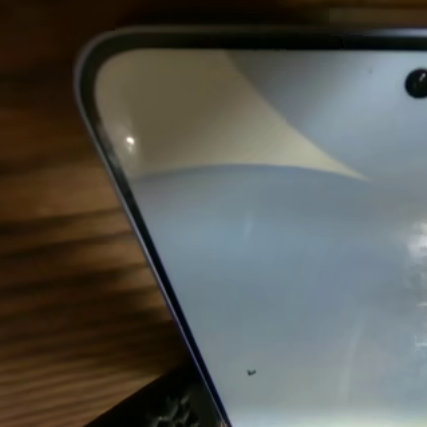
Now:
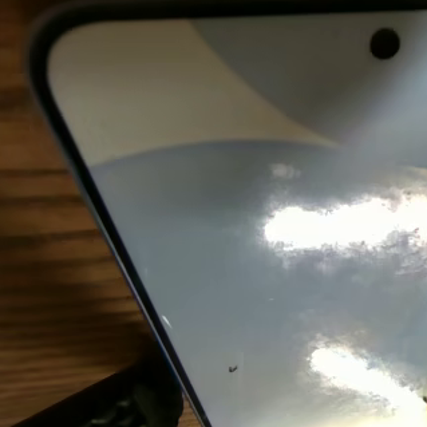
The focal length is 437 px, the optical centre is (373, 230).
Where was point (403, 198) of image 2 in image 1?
moved
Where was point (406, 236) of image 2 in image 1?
moved
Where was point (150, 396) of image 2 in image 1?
on the gripper
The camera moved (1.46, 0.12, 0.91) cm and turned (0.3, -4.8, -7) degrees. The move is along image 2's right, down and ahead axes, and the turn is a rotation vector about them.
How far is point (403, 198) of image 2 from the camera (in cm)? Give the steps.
Same point in image 1: it moved, so can't triangulate
Estimated depth ≈ 6.3 cm
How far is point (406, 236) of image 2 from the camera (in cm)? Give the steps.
Same point in image 1: it moved, so can't triangulate
Estimated depth ≈ 6.8 cm
